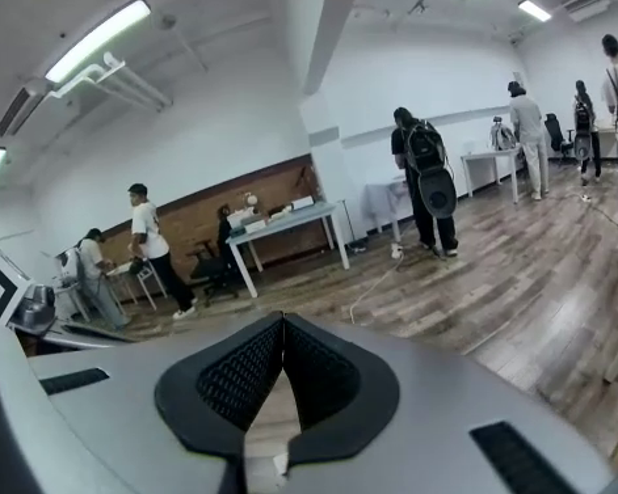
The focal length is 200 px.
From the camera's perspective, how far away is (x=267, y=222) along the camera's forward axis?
213.4 centimetres

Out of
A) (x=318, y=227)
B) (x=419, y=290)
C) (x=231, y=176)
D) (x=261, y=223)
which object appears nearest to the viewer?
(x=419, y=290)

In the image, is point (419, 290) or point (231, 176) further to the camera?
point (231, 176)

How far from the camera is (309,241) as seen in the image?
2875mm

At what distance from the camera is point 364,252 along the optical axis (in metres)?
2.526

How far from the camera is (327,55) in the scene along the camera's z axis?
1.250 metres

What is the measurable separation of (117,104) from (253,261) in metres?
3.045

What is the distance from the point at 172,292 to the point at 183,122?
2.196m

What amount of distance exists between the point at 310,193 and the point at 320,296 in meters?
1.407

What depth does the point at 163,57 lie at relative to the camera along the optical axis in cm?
129.3

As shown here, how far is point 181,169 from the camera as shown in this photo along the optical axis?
2.174m

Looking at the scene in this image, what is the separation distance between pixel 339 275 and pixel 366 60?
117.15 inches

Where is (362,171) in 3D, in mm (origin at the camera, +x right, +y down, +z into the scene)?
(778, -1051, 2638)

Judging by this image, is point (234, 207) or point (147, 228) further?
point (234, 207)

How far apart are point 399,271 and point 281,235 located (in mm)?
1602

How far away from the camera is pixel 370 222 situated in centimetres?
290.0

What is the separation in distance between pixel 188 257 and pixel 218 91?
243.4 centimetres

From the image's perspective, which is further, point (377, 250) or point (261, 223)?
point (377, 250)

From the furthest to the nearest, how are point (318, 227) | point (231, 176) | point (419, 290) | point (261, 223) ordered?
point (318, 227), point (231, 176), point (261, 223), point (419, 290)

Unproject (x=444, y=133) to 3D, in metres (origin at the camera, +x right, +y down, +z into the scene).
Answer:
(2.268, -1.754, 2.619)

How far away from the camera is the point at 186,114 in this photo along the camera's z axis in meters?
1.939

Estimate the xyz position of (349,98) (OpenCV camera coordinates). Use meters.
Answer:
(0.609, -1.981, 2.236)

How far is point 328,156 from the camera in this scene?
2368mm
